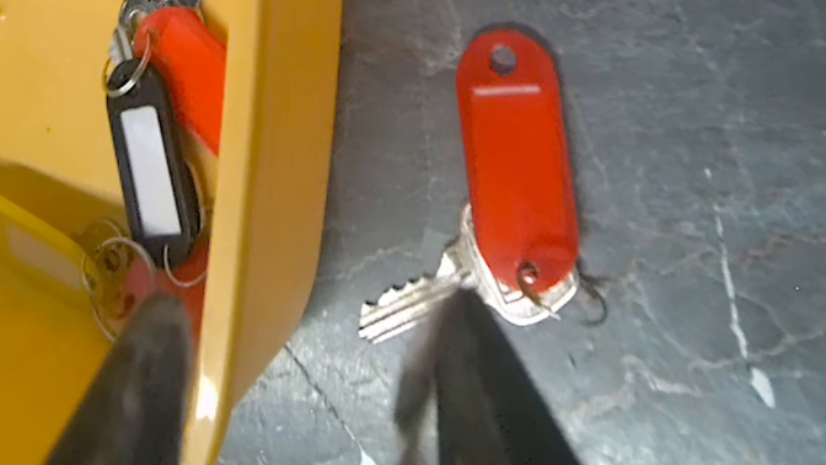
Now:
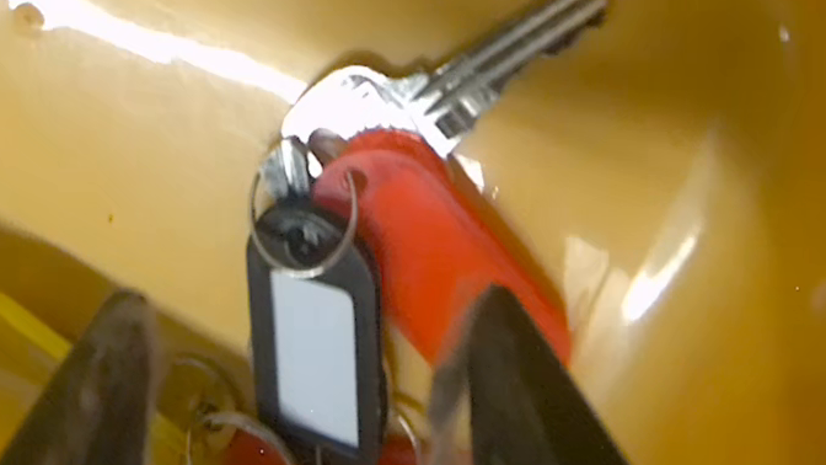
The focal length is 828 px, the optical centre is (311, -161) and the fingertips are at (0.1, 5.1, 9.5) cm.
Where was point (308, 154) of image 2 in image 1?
[129, 33]
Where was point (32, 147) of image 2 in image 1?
[9, 99]
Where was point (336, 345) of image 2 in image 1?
[155, 150]
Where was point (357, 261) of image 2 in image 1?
[151, 83]
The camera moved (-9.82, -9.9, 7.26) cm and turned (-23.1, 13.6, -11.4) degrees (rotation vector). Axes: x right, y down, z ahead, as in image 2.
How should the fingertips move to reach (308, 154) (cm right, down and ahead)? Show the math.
In image 1: (129, 33)
Lens distortion: small
Without the rotation = (129, 33) rotated by (23.1, -13.6, 11.4) degrees = (-97, -368)
Disparity in y = -368 − 154 = -522 px
Pixels from centre = -368 − (-161) = -207 px
Depth = (focal length × move down − pixels from centre × move ahead) ÷ disparity = (828 × (-9.9) − (-207) × 7.26) ÷ (-522) = (-8197.2 − (-1502.82)) ÷ (-522) = -6694.38 ÷ (-522) = 12.8 cm
Right of the camera ≈ 0.0 cm
Down from the camera ≈ 4.5 cm
From the fingertips = (right, down, depth) − fingertips = (0.0, 4.5, 12.8) − (0.1, 5.1, 9.5) = (-0.1, -0.6, 3.3) cm
Is that point where the fingertips would close? no
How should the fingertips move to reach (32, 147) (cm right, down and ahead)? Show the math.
In image 1: (9, 99)
Lens distortion: small
Without the rotation = (9, 99) rotated by (23.1, -13.6, 11.4) degrees = (-244, -324)
Disparity in y = -324 − 147 = -471 px
Pixels from centre = -324 − (-161) = -163 px
Depth = (focal length × move down − pixels from centre × move ahead) ÷ disparity = (828 × (-9.9) − (-163) × 7.26) ÷ (-471) = (-8197.2 − (-1183.38)) ÷ (-471) = -7013.82 ÷ (-471) = 14.9 cm
Right of the camera ≈ -5.0 cm
Down from the camera ≈ 5.2 cm
From the fingertips = (right, down, depth) − fingertips = (-5.0, 5.2, 14.9) − (0.1, 5.1, 9.5) = (-5.1, 0.1, 5.4) cm
Is that point where the fingertips would close? no
